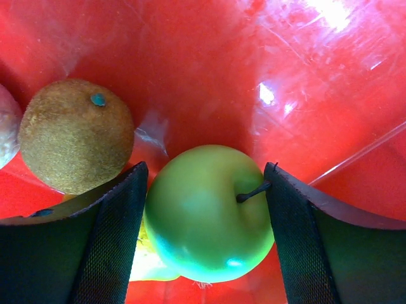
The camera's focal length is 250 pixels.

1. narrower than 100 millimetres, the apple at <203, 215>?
Yes.
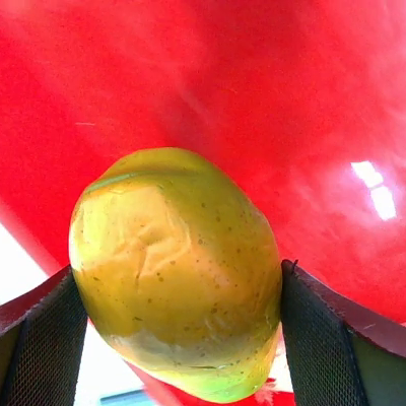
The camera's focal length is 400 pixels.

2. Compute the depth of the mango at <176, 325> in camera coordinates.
About 116 millimetres.
